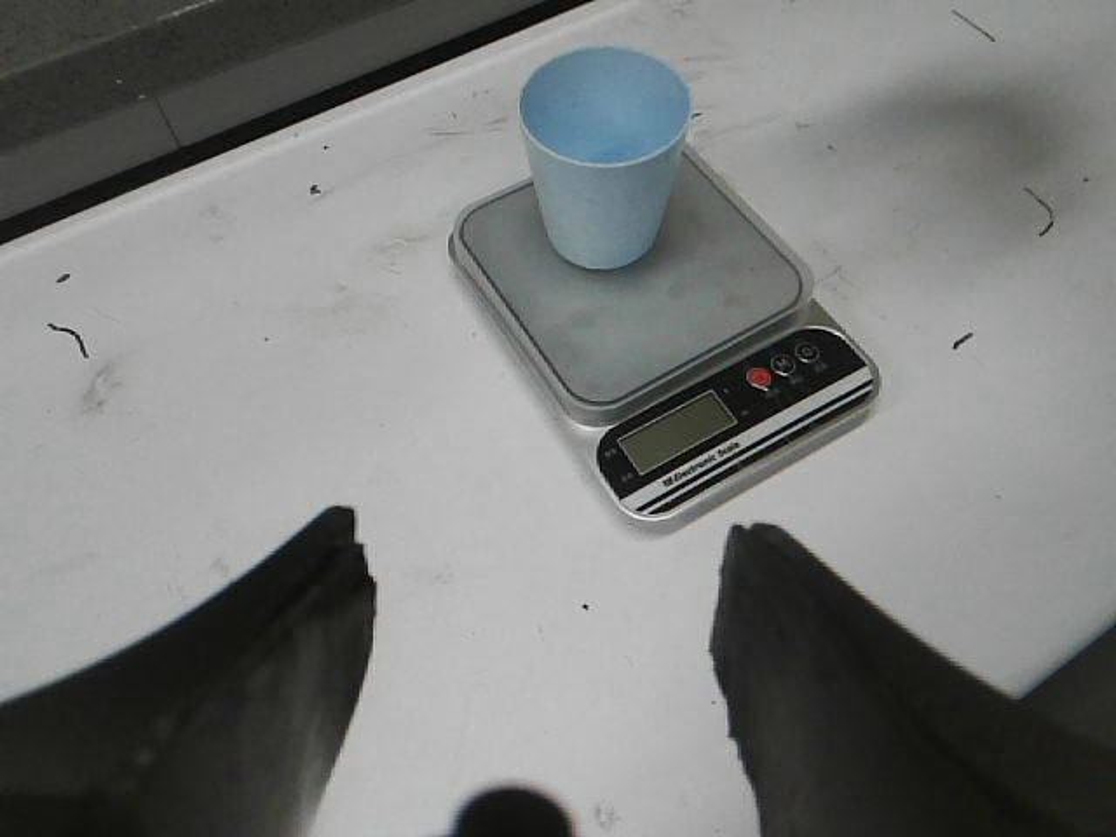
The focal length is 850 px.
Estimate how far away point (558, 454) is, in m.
0.41
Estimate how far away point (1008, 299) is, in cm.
45.6
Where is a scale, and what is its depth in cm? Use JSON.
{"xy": [694, 370], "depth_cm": 40.3}
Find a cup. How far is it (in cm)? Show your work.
Pixel: (602, 108)
Endpoints: (605, 47), (605, 269)
Size in the image = 269 - 47 = 222 px
Physical size ≈ 10.0 cm
Depth = focal length · physical size / size in the image = 850 · 10.0 / 222 = 38.3 cm
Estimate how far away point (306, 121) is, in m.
0.55
